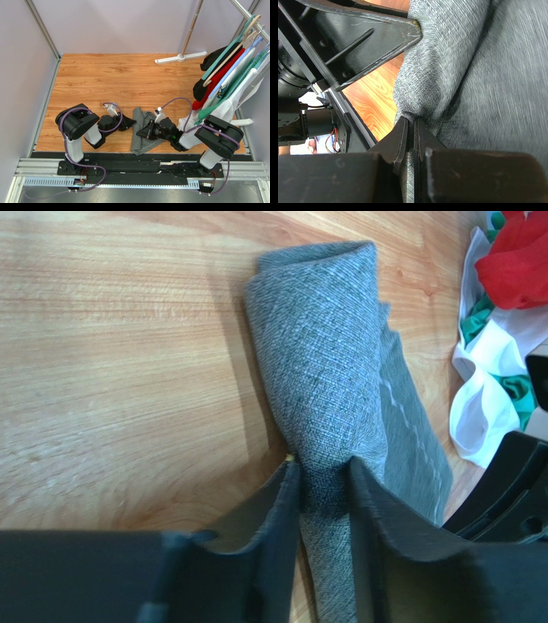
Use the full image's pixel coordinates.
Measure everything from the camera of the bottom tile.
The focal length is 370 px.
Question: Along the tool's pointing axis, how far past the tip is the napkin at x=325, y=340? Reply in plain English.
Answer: Ignoring sideways offset, the napkin at x=325, y=340 is ahead of the fingertips along the gripper's axis by 0.028 m.

